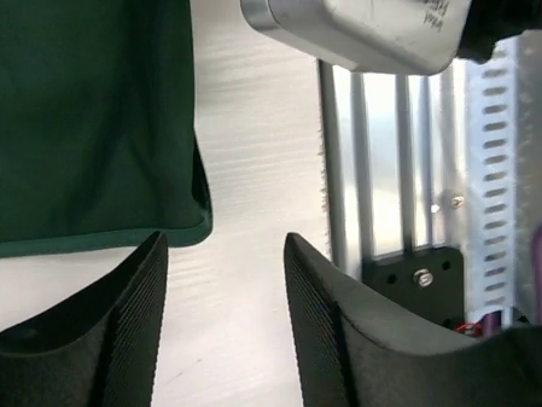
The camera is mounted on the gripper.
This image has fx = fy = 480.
Say which is nearer to the lens: the spot at pixel 377,233 or the spot at pixel 273,12.

the spot at pixel 273,12

Would the spot at pixel 471,193 be farther from the viewpoint than the spot at pixel 111,114?

yes

Say the depth of the spot at pixel 330,155. Give it in centimeters.

27.8 centimeters

The spot at pixel 312,406 — depth in centimeters?

11.4 centimeters

Distance of the spot at pixel 109,9 from camera < 13 centimeters?

no

What distance is there between the spot at pixel 109,9 and the spot at pixel 273,12 in centimeters?

15.7 centimeters

